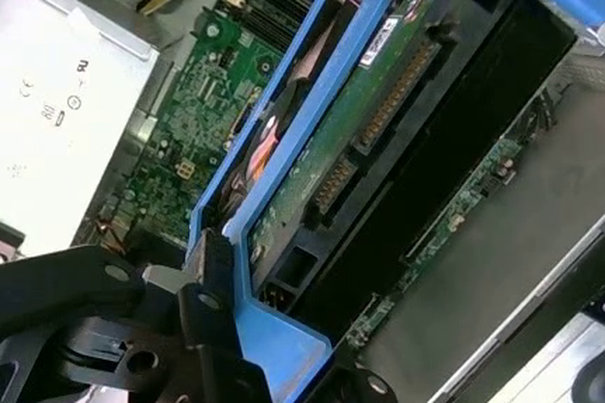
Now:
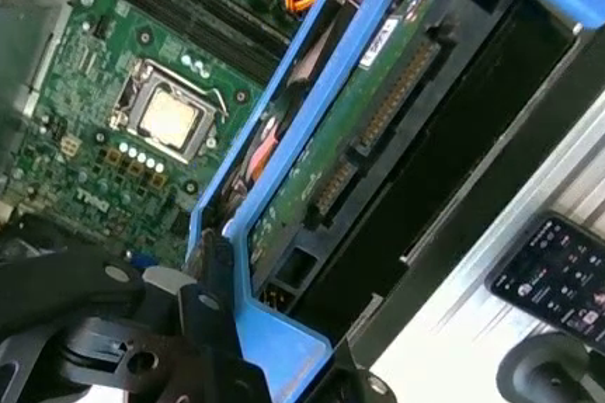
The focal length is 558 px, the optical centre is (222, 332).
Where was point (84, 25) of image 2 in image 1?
[210, 56]
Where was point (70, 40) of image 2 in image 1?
[193, 68]
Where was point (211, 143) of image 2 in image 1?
hidden
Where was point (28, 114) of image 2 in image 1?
[144, 138]
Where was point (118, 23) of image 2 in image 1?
[241, 52]
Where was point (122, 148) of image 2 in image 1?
hidden
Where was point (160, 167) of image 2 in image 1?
hidden
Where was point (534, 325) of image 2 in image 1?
out of view
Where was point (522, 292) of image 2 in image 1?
out of view
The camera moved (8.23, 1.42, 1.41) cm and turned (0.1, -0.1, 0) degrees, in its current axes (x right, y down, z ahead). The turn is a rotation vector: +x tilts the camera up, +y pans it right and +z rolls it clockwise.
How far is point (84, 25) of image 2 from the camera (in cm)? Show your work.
Match in image 1: (210, 56)
Lens distortion: small
Without the rotation = (210, 56) rotated by (-0.1, 0.1, 0) degrees = (211, 57)
Shift in x = 211 − 84 = 127 px
Pixels from centre = 211 − 222 = -11 px
Depth = (focal length × move right − pixels from centre × move ahead) ÷ shift = (558 × 8.23 − (-11) × 1.41) ÷ 127 = (4592.34 − (-15.51)) ÷ 127 = 4607.85 ÷ 127 = 36.3 cm
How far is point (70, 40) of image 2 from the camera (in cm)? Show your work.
Match in image 1: (193, 68)
Lens distortion: small
Without the rotation = (193, 68) rotated by (-0.1, 0.1, 0) degrees = (194, 69)
Shift in x = 194 − 70 = 124 px
Pixels from centre = 194 − 222 = -28 px
Depth = (focal length × move right − pixels from centre × move ahead) ÷ shift = (558 × 8.23 − (-28) × 1.41) ÷ 124 = (4592.34 − (-39.48)) ÷ 124 = 4631.82 ÷ 124 = 37.4 cm
